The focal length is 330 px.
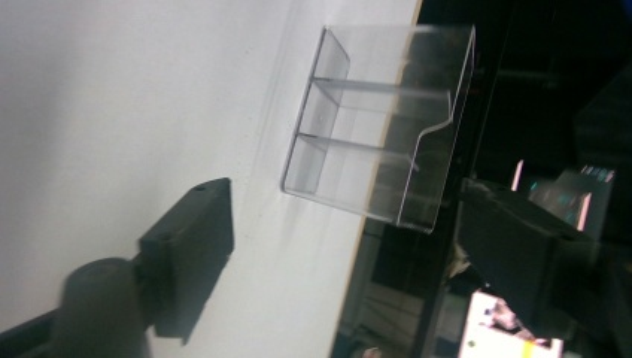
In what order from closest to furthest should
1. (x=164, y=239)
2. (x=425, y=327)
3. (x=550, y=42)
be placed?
(x=164, y=239) < (x=425, y=327) < (x=550, y=42)

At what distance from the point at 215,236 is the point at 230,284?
0.131 metres

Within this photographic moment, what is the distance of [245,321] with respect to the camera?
227 millimetres

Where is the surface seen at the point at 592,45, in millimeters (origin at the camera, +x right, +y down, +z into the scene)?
(993, -476, 1154)

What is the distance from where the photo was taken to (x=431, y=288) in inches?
42.35

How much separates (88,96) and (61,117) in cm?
1.1

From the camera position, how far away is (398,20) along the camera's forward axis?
377mm

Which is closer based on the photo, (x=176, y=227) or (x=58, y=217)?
(x=176, y=227)

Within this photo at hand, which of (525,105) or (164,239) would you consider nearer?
(164,239)

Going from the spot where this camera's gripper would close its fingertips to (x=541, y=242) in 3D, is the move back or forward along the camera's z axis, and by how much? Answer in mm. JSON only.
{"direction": "back", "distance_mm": 46}

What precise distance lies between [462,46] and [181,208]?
18.2 cm

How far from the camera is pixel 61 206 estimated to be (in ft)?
0.359

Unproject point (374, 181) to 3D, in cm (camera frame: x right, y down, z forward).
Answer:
(3.7, 0.2, 20.0)

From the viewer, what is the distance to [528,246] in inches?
2.78

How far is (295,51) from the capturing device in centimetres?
21.1

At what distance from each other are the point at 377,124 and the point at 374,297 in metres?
1.619

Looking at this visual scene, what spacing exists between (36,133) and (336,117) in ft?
0.518

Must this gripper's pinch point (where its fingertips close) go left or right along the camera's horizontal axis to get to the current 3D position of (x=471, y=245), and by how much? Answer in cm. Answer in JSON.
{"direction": "right", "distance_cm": 3.6}

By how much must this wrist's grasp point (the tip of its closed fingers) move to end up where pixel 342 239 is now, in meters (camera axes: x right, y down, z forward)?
(0.021, 0.062, 0.255)

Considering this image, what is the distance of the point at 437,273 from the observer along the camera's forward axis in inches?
42.54

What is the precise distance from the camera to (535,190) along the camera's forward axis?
1.343 metres

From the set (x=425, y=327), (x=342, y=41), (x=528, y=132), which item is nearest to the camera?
(x=342, y=41)

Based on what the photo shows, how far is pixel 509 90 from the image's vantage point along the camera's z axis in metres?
1.536

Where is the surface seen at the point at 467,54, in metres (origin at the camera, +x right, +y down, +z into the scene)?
(0.088, -0.072, 0.187)

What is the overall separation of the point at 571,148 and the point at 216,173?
1.662 m

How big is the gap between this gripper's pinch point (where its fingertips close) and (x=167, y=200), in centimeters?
8.4
